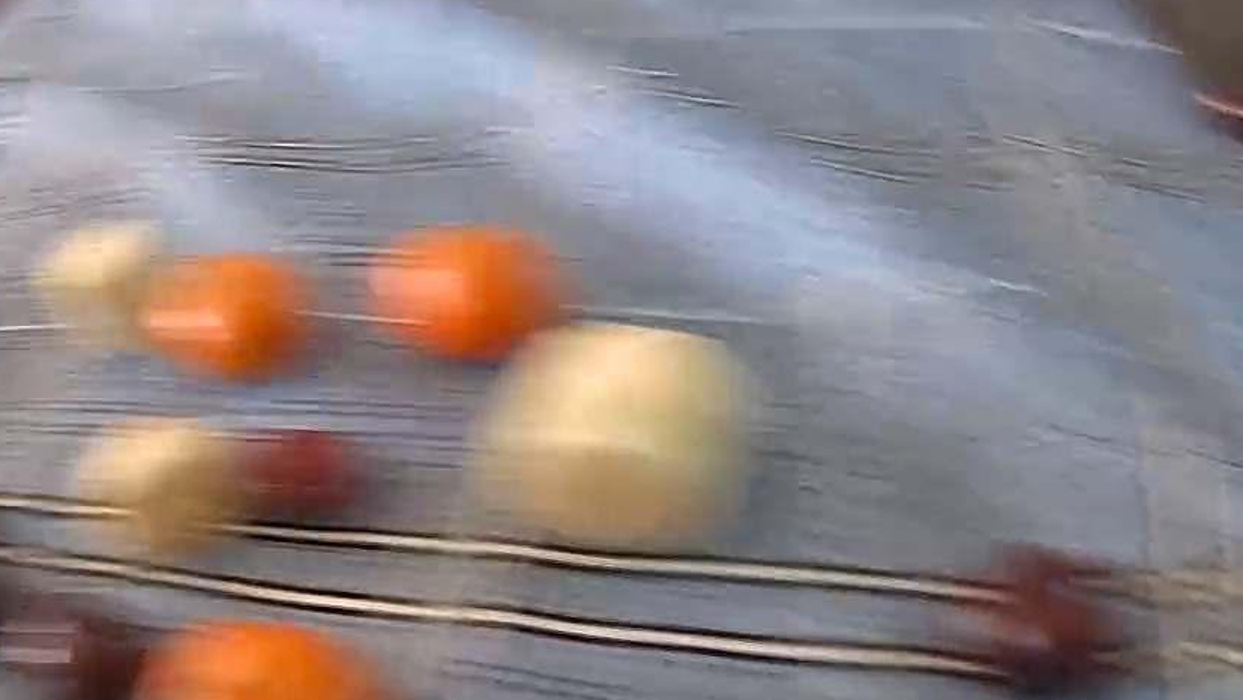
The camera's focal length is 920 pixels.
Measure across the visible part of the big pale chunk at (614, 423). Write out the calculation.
True span ≈ 4.3 cm
Endpoints: (601, 548), (625, 325)
Apparent span = √((625 − 601)² + (548 − 325)²) = 224 px
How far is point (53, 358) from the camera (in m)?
0.26
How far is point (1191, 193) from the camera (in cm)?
20.8
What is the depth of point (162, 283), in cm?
26.8
